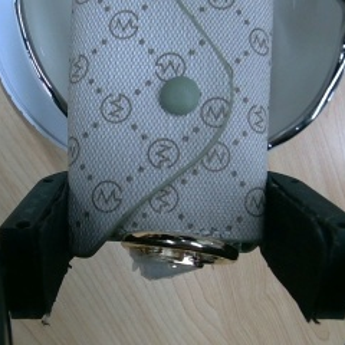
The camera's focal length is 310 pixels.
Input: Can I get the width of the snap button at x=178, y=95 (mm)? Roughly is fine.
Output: 10 millimeters
